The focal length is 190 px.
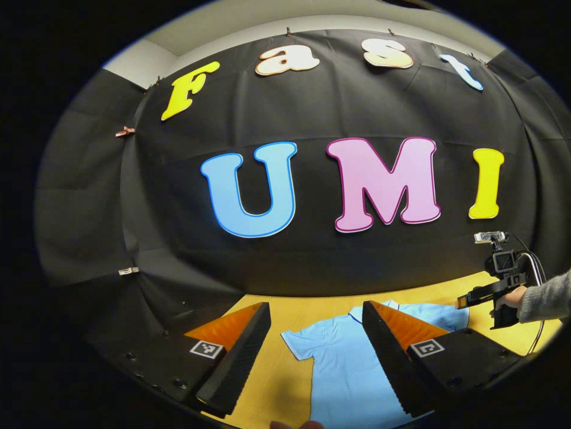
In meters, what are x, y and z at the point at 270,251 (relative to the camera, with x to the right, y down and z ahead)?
(-0.051, 0.138, 0.625)

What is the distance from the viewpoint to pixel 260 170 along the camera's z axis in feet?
1.849

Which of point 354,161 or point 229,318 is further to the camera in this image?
point 354,161

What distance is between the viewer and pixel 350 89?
446 millimetres

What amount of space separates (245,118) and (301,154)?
238 mm

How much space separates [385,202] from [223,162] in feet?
1.729

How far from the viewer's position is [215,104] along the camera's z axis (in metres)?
0.551

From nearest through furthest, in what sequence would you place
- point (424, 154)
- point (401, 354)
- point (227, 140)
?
1. point (401, 354)
2. point (424, 154)
3. point (227, 140)

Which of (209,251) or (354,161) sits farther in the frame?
(209,251)

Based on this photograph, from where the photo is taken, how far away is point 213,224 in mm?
634

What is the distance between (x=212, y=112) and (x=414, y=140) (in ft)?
2.234

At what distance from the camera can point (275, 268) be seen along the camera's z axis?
641mm

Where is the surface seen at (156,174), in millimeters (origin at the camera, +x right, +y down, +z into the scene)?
(-550, -187, 653)

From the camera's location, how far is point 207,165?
0.595m

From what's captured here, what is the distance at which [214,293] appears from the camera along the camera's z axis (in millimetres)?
716

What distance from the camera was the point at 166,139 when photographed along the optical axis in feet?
2.027

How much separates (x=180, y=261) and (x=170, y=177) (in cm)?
38.6

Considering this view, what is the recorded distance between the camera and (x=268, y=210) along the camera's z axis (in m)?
0.581

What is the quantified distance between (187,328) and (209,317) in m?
0.151

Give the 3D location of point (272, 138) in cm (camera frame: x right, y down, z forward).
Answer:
(-4.7, -26.1, 53.7)

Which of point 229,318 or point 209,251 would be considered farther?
point 209,251

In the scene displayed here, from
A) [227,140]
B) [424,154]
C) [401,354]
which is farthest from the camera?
[227,140]

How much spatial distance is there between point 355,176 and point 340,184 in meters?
0.051
